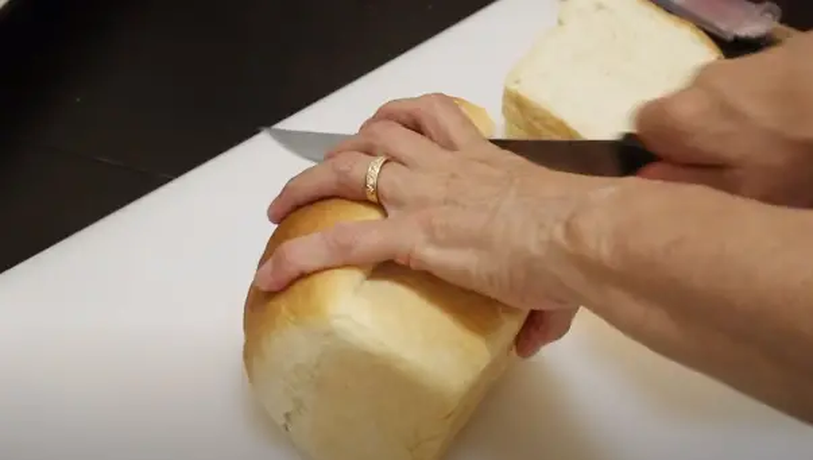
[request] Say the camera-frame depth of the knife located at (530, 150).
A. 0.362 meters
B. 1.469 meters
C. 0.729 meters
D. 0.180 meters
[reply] C. 0.729 meters
